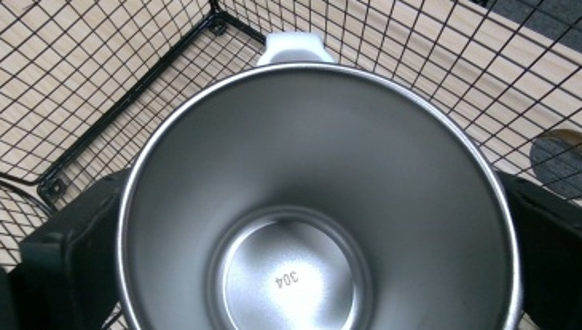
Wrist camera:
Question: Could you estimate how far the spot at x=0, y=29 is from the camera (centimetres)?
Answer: Around 30.0 centimetres.

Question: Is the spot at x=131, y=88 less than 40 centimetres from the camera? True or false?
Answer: True.

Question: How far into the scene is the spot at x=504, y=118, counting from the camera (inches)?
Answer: Around 9.8 inches.

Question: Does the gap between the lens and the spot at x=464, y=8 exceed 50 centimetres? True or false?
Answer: False.

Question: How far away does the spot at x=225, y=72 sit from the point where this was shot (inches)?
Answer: Around 10.8 inches.

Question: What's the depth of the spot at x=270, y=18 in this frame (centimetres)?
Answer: Around 28.5 centimetres.

